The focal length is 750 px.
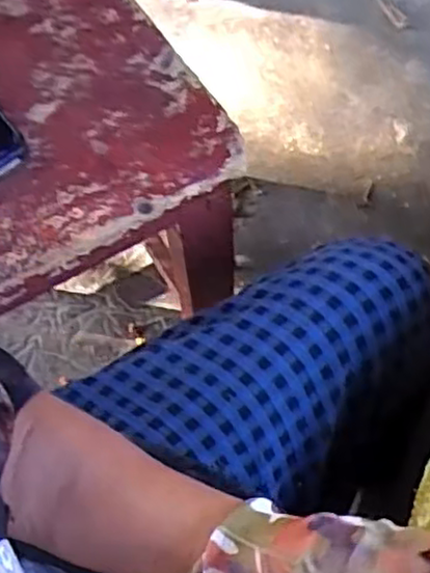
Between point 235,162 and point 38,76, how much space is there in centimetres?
14.4

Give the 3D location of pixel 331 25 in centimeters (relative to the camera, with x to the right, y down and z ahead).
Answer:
(19.2, -41.0, 130.9)

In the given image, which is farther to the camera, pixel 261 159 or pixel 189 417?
pixel 261 159

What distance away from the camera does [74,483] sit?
1.158 feet

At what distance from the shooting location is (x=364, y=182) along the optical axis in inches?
45.99

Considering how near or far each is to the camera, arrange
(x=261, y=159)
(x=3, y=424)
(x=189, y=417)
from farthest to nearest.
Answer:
(x=261, y=159) > (x=189, y=417) > (x=3, y=424)

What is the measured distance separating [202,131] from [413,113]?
79.4 centimetres

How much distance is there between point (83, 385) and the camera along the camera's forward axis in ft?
1.55

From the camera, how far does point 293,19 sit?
1.31 m

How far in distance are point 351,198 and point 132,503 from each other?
2.921 ft

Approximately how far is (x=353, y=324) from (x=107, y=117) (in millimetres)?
221

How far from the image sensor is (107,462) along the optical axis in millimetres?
359

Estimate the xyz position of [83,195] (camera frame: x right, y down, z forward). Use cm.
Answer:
(-8.5, -5.6, 51.4)

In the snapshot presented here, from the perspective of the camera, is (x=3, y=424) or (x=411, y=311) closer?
(x=3, y=424)

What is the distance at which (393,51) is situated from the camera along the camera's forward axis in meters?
1.29

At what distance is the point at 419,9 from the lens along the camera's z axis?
140.7cm

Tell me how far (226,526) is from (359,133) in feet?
3.30

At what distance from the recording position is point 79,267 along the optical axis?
51.8 cm

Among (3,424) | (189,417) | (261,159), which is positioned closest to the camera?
(3,424)

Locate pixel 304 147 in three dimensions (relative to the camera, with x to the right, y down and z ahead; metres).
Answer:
(0.138, -0.202, 1.190)

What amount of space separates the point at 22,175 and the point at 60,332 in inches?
20.16

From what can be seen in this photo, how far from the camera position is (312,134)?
1186 mm
